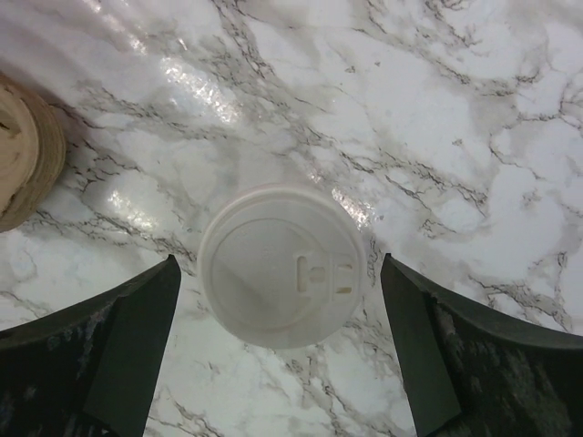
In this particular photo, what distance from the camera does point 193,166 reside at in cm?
28.6

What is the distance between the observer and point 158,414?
321mm

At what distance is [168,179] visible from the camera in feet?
0.943

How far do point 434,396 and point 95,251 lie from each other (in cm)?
28.7

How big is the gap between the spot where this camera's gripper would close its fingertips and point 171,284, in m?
0.044

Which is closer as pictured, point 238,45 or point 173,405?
point 238,45

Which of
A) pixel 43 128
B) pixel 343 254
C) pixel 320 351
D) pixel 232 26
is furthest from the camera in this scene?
pixel 320 351

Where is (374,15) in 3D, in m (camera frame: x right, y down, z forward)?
(0.061, -0.156, 0.270)

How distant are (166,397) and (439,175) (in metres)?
0.305

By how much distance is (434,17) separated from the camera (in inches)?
10.65

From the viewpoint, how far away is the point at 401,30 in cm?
27.2

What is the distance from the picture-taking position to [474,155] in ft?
0.942

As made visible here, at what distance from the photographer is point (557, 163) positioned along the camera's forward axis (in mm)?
289

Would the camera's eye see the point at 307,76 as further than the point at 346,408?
No

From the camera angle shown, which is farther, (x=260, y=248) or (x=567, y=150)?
(x=567, y=150)

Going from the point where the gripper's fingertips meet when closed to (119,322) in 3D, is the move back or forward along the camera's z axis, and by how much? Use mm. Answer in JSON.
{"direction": "back", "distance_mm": 51}

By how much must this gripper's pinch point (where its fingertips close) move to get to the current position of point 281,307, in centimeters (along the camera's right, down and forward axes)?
(0.0, 2.5, 3.4)

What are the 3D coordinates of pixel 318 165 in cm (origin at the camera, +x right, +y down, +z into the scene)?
(1.9, -4.4, 28.7)

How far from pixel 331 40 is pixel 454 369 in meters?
0.256

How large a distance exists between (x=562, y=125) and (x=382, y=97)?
0.148 metres

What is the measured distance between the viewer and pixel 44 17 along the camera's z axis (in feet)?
0.875

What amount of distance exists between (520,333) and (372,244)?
0.226m

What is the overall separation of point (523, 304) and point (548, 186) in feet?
0.339

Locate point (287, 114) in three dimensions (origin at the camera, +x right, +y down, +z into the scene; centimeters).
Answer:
(-0.5, -8.3, 28.0)

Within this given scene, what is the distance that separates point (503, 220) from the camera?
296 millimetres

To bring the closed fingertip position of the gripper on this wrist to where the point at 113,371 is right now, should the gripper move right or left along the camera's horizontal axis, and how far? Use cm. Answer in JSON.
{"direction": "left", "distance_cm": 4.2}

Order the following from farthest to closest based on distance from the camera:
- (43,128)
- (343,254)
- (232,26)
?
(232,26) → (43,128) → (343,254)
